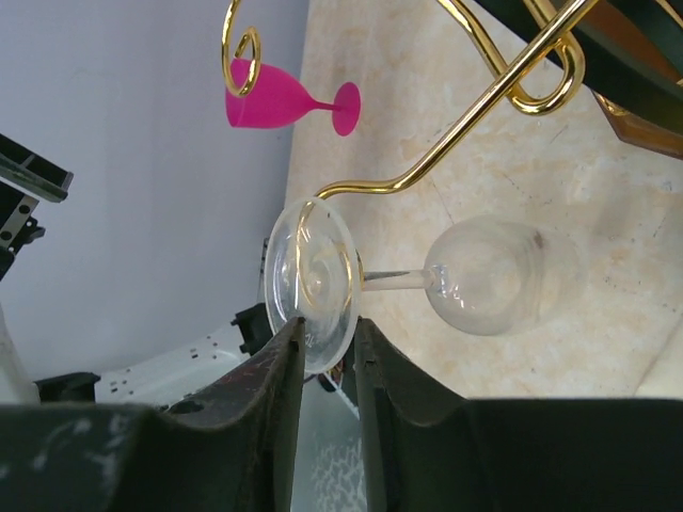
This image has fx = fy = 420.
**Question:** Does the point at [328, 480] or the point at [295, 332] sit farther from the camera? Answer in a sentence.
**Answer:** The point at [328, 480] is further.

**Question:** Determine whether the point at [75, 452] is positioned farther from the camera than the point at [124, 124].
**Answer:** No

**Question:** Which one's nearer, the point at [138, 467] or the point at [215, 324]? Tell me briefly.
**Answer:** The point at [138, 467].

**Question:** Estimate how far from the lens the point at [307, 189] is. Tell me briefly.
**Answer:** Roughly 71.9 centimetres.

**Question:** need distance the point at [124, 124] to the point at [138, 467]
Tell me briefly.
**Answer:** Estimated: 76.4 centimetres.

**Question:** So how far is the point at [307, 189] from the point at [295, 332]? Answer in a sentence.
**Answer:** The distance is about 61.3 centimetres.

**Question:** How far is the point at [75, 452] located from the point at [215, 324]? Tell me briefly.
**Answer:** Best guess: 92.6 centimetres.

